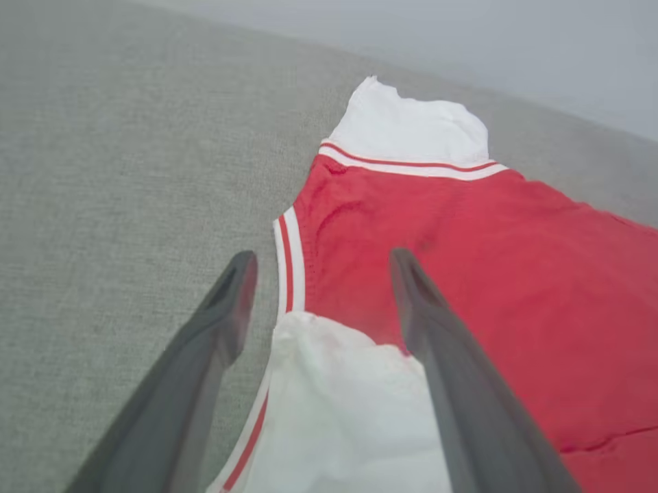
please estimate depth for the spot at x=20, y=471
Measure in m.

I'd say 0.136 meters.

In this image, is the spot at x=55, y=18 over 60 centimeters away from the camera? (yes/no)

No

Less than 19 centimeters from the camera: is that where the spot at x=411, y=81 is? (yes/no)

No

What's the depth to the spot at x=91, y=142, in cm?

I'd say 21.8 centimeters.

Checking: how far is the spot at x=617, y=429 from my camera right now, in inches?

About 8.1 inches from the camera.

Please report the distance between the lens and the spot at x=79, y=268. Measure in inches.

7.0 inches or so.

